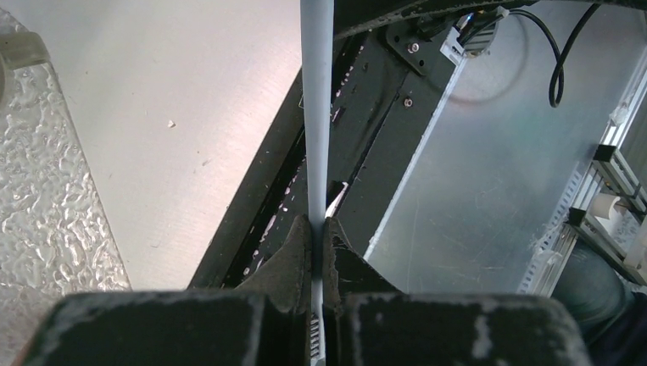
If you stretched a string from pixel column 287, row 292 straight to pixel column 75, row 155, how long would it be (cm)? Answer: The real-world distance between pixel column 287, row 292 and pixel column 75, row 155 is approximately 23.4 centimetres.
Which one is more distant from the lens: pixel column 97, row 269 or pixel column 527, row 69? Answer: As for pixel column 97, row 269 and pixel column 527, row 69, the farther away is pixel column 527, row 69.
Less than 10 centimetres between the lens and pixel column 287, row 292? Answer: yes
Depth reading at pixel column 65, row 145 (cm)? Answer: The depth of pixel column 65, row 145 is 23.7 centimetres.
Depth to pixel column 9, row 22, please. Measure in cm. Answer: Along the camera's viewing axis, pixel column 9, row 22 is 21.0 centimetres out.
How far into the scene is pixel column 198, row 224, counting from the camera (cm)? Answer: From the lens, pixel column 198, row 224 is about 29.7 centimetres away.
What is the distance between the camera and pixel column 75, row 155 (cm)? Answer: The estimated depth of pixel column 75, row 155 from the camera is 24.1 centimetres.
